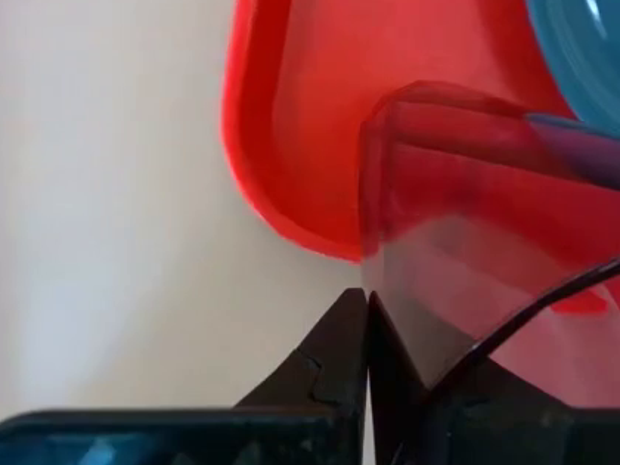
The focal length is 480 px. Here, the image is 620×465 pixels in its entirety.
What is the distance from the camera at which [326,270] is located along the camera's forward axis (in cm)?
28.7

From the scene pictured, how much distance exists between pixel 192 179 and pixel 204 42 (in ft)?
0.253

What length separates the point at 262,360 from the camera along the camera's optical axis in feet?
0.989

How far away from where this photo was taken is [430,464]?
6.6 cm

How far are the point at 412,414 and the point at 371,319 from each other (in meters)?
0.021

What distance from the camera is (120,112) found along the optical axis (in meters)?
0.278

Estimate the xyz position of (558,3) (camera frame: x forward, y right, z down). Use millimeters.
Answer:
(227, 122, -112)

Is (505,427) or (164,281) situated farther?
(164,281)

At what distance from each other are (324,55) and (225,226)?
4.46 inches

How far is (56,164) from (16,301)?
92 millimetres

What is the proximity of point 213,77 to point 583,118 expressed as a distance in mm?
198

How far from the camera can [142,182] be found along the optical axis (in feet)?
0.935

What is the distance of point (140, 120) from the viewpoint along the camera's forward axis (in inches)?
10.94

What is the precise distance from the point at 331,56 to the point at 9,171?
202 mm

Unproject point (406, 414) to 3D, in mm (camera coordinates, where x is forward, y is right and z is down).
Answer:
(76, 16, 29)

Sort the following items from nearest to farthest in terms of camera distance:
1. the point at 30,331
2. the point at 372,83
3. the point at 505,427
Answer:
the point at 505,427
the point at 372,83
the point at 30,331

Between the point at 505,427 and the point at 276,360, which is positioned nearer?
the point at 505,427

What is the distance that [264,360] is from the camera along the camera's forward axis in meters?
0.301

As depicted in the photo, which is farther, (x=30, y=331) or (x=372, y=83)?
(x=30, y=331)

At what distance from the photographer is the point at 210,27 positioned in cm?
26.5

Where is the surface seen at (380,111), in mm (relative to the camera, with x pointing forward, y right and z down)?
(260, 39, -66)

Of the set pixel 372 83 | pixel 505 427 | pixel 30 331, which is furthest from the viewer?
pixel 30 331

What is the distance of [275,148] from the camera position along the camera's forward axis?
26.5cm
